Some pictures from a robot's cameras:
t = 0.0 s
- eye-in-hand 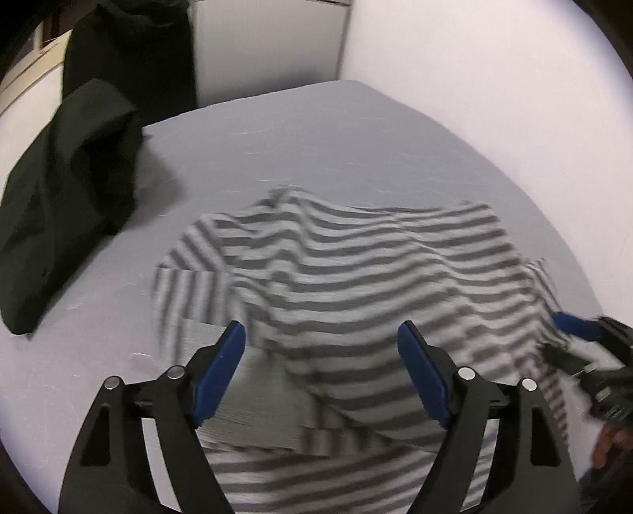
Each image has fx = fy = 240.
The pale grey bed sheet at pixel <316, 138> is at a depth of 14 inches.
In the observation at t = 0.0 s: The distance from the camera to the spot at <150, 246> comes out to 8 inches.
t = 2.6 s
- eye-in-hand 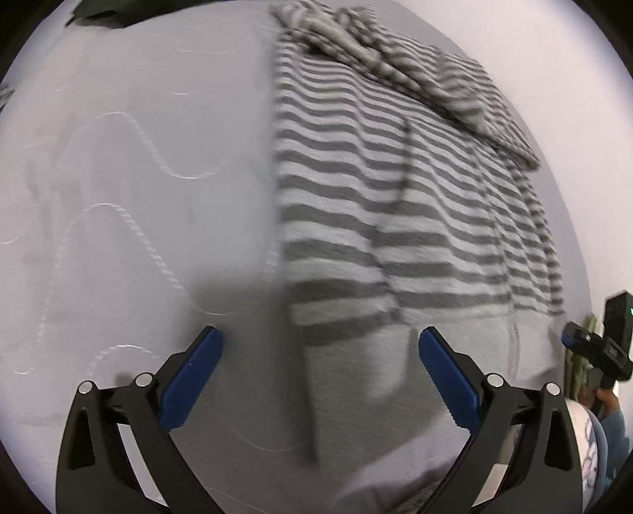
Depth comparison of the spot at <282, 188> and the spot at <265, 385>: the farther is the spot at <282, 188>.
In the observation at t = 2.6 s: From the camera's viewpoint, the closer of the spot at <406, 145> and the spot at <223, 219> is the spot at <223, 219>.
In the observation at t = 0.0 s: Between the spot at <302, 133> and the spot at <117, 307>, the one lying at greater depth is the spot at <302, 133>.
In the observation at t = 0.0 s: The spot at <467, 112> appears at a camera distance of 17 inches.
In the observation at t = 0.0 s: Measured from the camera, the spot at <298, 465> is 5 inches away.
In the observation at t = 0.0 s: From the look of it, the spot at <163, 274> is 7 inches from the camera.
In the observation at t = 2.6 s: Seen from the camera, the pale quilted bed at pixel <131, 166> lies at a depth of 4 inches.
